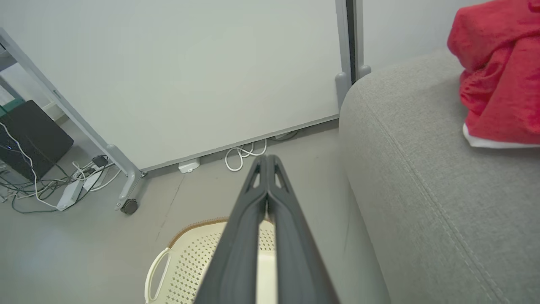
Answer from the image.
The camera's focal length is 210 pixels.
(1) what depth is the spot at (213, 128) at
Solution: 82.3 centimeters.
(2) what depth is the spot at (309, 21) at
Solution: 59.8 centimeters.
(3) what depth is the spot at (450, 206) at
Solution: 19.7 centimeters.
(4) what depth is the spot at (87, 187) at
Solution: 111.1 centimeters.
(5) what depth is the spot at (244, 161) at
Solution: 88.9 centimeters.
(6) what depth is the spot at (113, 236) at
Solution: 79.5 centimeters.
